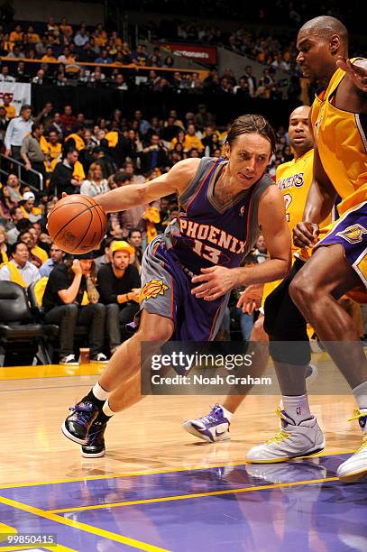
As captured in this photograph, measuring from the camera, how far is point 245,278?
3975 millimetres

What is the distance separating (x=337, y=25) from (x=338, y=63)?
66cm

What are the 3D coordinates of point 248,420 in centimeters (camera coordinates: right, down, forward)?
(44, 99, 595)

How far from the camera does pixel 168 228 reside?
4758 mm

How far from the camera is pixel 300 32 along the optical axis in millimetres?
4168

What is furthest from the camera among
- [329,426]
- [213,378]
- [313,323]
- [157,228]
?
[157,228]

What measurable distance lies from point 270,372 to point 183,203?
5.01m

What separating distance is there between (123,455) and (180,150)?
12.3m

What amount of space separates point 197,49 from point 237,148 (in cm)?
2058

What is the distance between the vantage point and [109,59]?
19.7 meters

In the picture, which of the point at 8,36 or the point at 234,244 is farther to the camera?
the point at 8,36

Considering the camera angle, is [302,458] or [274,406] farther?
[274,406]

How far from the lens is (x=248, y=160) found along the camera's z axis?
4301mm

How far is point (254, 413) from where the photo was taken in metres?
6.29

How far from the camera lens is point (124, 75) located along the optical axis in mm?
19234

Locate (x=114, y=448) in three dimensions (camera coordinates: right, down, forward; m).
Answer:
(-0.39, 0.98, 4.92)

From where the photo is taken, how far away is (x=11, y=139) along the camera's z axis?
50.5ft

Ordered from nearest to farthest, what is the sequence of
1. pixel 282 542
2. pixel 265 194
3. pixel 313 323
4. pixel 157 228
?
pixel 282 542, pixel 313 323, pixel 265 194, pixel 157 228

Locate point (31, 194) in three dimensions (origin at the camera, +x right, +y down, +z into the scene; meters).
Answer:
(-2.35, -1.26, 13.45)

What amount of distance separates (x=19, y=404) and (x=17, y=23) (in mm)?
16423

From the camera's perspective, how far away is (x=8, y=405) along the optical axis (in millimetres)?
6512

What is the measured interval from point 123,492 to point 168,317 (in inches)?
40.2
